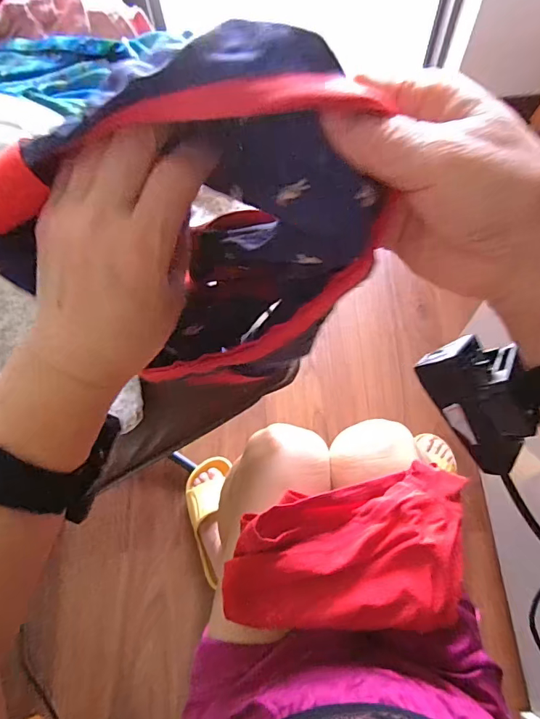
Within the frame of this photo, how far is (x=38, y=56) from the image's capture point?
0.536m

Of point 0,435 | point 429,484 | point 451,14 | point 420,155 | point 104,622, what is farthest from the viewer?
point 451,14

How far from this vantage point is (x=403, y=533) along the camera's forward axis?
40.0 cm

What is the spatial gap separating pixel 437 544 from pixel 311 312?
0.279 metres

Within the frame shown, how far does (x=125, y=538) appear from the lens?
0.831 metres

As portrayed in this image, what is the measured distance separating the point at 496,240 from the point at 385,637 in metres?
0.405

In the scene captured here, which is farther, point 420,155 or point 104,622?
point 104,622

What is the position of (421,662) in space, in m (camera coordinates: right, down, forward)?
(0.149, 0.299, 0.397)

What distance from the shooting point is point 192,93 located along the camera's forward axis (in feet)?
0.626

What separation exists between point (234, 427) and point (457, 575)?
586 mm

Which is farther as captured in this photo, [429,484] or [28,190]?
[429,484]

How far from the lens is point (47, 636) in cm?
75.9

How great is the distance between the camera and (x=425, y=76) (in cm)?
124.7

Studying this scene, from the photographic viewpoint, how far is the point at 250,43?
18.9 cm

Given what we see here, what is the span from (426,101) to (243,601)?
396 millimetres

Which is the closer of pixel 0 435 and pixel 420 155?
pixel 420 155

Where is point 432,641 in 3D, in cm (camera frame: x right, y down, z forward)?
(16.2, 28.3, 40.4)

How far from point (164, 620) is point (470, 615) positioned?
565 mm

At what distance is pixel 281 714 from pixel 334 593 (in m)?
0.110

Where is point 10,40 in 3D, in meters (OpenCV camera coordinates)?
(-0.292, -0.355, 0.558)

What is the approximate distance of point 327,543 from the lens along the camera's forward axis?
1.375 feet

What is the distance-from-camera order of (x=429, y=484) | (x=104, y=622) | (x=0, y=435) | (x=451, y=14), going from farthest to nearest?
(x=451, y=14), (x=104, y=622), (x=429, y=484), (x=0, y=435)

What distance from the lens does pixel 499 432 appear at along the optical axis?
21.8 centimetres
